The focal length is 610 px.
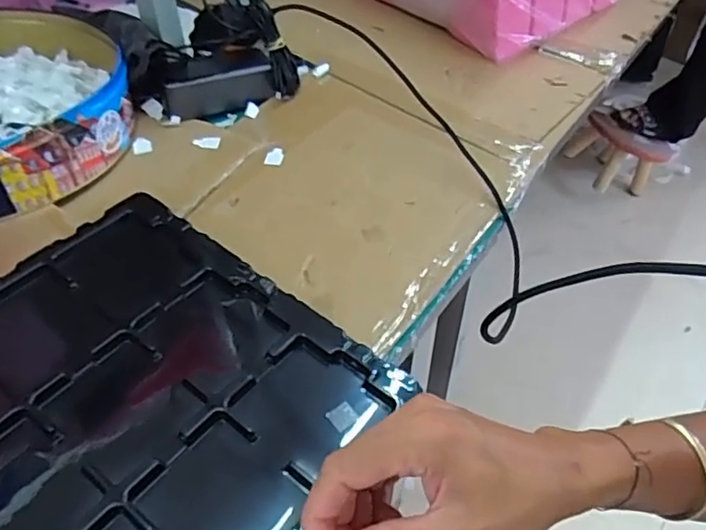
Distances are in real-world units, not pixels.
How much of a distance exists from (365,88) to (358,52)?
0.193 ft

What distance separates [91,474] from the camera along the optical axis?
1.403 ft

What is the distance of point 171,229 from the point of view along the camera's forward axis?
0.562m

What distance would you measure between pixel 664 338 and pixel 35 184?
1.326 m

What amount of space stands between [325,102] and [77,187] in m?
0.292

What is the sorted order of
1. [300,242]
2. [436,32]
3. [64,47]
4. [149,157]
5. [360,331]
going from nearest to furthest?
[360,331]
[300,242]
[149,157]
[64,47]
[436,32]

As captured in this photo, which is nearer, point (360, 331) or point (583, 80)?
point (360, 331)

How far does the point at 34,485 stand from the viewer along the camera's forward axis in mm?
424

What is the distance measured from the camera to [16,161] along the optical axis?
561 mm

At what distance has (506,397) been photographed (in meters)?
1.398

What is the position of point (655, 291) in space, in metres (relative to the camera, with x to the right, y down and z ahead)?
(0.738, 0.062, 1.435)

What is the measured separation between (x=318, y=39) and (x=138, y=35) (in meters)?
0.232

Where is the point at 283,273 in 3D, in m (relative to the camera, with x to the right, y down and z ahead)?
(-0.060, 0.006, 0.560)

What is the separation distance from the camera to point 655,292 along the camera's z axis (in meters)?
1.435

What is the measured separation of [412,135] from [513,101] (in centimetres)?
14.7

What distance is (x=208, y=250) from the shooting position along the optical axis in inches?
21.40

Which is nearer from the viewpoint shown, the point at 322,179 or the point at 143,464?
the point at 143,464

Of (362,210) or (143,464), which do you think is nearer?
(143,464)

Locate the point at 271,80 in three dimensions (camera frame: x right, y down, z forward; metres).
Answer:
(-0.094, -0.221, 0.723)

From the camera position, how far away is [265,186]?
2.078 ft

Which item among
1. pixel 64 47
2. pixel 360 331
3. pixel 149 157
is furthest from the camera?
pixel 64 47

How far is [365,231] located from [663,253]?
1.416 metres

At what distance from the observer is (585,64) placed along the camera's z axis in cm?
79.9
